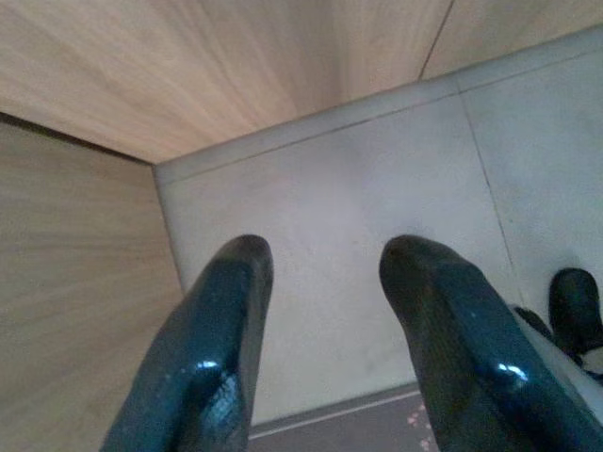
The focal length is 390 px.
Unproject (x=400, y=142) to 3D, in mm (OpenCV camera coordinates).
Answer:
(170, -142, 686)

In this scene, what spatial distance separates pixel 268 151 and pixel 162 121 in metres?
0.23

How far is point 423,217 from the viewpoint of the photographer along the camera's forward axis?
2.245 ft

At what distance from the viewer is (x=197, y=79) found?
42.8 cm

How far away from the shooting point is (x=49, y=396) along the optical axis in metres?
0.39

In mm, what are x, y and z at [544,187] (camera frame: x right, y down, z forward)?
(417, -59, 665)

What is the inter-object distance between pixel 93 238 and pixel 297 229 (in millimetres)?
333

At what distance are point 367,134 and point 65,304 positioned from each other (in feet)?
1.74

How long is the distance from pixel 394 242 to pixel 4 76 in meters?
0.38

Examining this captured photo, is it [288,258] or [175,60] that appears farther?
[288,258]

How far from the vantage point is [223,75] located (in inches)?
17.32

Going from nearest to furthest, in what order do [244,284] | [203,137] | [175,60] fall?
[244,284] < [175,60] < [203,137]

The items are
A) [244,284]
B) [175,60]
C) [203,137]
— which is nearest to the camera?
[244,284]

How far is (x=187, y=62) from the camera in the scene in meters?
0.39

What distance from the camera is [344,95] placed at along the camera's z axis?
0.62 meters

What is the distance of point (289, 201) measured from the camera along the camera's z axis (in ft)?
2.32

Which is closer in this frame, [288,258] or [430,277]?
[430,277]

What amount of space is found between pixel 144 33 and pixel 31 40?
81mm

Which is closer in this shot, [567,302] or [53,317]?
[53,317]

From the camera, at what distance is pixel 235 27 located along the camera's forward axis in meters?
0.35

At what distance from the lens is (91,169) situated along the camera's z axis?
0.53 meters

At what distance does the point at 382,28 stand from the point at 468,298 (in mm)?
441

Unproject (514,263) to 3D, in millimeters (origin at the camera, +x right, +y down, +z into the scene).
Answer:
(368, 73, 669)
